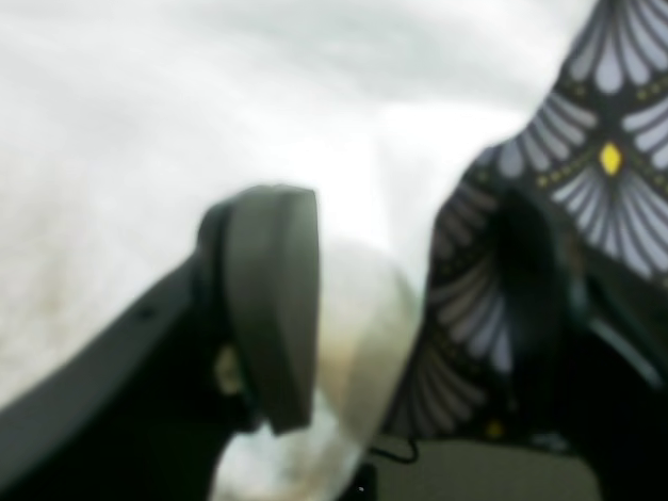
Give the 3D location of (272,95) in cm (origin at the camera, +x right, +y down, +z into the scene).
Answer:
(-1.3, -3.3, 12.9)

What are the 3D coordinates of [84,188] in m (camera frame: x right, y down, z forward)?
(-0.055, -0.014, 0.139)

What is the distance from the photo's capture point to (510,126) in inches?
4.50

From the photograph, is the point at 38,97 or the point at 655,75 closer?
the point at 655,75

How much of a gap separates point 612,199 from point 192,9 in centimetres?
9.8

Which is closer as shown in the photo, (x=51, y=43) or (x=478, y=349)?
(x=478, y=349)

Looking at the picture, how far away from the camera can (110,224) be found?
13.7 cm

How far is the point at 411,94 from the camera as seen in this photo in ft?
0.39

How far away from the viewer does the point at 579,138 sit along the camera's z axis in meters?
0.11

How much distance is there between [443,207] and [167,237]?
61 millimetres

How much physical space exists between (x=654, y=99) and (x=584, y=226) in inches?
1.09

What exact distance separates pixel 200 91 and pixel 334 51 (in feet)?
0.10

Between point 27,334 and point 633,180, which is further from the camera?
point 27,334

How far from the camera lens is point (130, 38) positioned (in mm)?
139

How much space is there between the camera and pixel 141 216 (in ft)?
0.45

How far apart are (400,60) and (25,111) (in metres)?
0.09

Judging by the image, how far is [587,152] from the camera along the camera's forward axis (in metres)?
0.11

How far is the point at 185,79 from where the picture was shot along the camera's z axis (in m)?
0.14

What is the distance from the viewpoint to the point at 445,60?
118 mm

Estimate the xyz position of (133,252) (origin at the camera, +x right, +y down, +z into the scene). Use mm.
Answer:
(-43, 1, 136)
